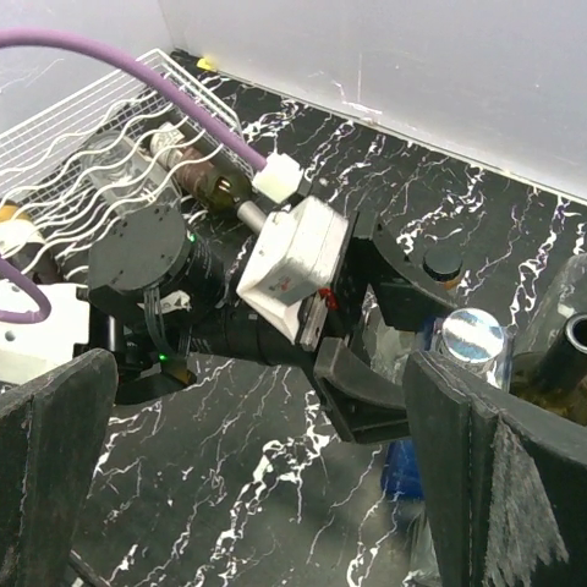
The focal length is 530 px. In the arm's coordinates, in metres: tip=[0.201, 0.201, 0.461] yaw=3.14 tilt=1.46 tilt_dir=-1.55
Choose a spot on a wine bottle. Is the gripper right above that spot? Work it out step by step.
Wine bottle: pixel (552, 382)
Spot straight below the gripper: (342, 564)
Error right in the image ≈ 0.157 m
Error up in the image ≈ 0.077 m
Image right, in the arm's axes = (cos(yaw), sin(yaw)) = (cos(3.14), sin(3.14)) = (-1.000, 0.002)
Image up, in the arm's axes = (-sin(yaw), cos(yaw)) = (-0.002, -1.000)
Move = error right × image right + error up × image up = 0.157 × (-1.000, 0.002) + 0.077 × (-0.002, -1.000) = (-0.157, -0.077) m
Target = tip + move = (0.201, 0.201) + (-0.157, -0.077) = (0.044, 0.124) m
Distance to move = √((-0.157)² + (-0.077)²) = 0.175 m
Lined up (within 0.02 m)? 0.175 ≥ 0.02, so no
